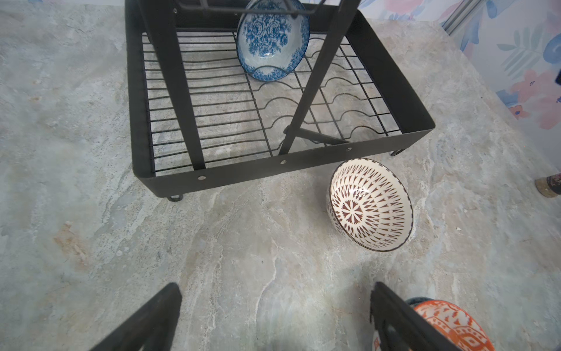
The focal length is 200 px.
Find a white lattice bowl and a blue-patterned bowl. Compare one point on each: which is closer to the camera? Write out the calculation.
White lattice bowl: pixel (369, 202), depth ~ 29.2 cm
Blue-patterned bowl: pixel (273, 37), depth ~ 33.7 cm
Compare the depths: 29.2 < 33.7
Answer: white lattice bowl
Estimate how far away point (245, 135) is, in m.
0.307
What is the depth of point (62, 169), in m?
0.239
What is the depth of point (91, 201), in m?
0.234
